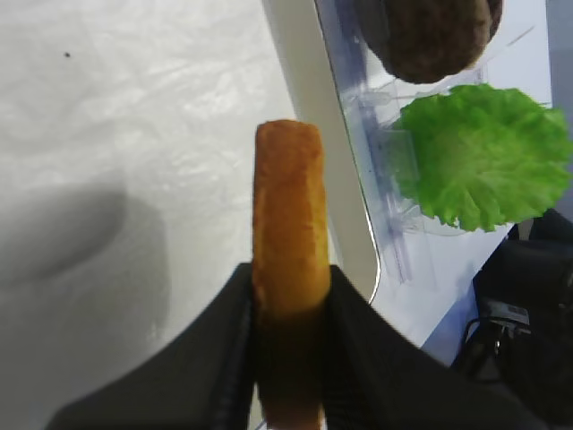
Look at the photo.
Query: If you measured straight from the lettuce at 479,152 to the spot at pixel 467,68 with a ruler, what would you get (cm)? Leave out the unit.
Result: 6.8
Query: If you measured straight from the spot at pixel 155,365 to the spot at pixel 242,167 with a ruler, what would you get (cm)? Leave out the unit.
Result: 17.5
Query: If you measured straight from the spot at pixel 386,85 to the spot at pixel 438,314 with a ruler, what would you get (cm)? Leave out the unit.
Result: 22.9
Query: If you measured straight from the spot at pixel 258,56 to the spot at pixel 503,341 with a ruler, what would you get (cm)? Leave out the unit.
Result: 44.0
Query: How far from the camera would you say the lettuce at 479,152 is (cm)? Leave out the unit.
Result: 29.2
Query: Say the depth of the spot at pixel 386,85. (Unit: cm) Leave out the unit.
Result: 31.8
